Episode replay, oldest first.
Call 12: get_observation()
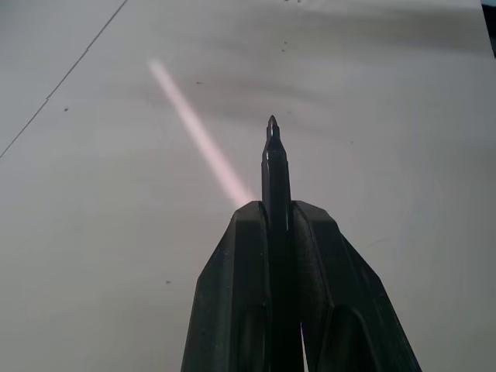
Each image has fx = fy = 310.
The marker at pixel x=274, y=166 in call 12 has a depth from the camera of 97 millimeters.
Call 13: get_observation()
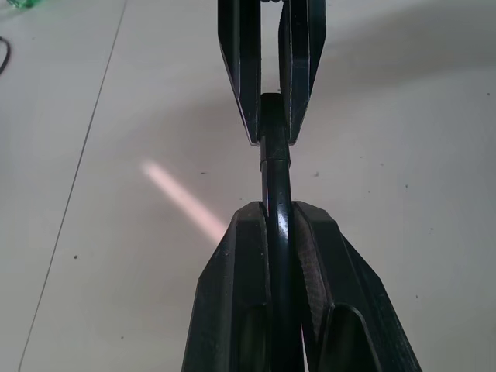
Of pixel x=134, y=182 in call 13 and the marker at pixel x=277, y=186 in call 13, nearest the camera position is the marker at pixel x=277, y=186 in call 13.
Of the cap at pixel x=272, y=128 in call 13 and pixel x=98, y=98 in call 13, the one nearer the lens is the cap at pixel x=272, y=128 in call 13.
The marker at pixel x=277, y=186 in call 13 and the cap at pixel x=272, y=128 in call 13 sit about 23 millimeters from each other.
